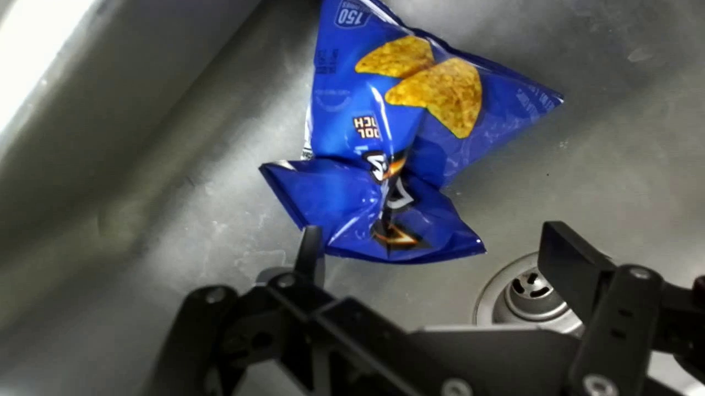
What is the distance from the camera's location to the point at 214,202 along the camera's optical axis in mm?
267

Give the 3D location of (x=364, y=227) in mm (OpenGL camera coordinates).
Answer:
(4, -17, -205)

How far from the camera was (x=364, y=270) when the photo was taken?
0.927 feet

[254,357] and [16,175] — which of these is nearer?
[254,357]

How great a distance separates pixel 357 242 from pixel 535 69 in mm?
141

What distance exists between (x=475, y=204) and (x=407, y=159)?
0.09 metres

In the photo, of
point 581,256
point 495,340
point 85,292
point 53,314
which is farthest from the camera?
point 85,292

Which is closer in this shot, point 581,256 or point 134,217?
point 581,256

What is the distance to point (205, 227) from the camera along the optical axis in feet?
0.90

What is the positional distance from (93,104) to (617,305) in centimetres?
18.0

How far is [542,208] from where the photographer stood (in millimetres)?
259

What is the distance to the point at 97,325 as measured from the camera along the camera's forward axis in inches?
8.85

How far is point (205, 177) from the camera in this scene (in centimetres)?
26.1

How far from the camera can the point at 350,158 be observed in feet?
0.69

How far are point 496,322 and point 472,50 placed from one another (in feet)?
0.65

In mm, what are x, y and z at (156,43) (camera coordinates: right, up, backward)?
(-76, 57, -153)

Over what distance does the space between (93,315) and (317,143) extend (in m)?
0.16

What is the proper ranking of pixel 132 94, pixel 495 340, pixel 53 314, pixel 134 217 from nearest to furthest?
1. pixel 495 340
2. pixel 132 94
3. pixel 53 314
4. pixel 134 217

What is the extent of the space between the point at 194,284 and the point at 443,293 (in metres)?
0.18

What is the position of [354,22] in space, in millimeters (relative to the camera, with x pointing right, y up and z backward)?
(-1, 80, -188)

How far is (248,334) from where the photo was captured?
0.10 m

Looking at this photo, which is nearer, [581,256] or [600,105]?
[581,256]

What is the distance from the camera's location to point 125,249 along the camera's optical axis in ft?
0.86
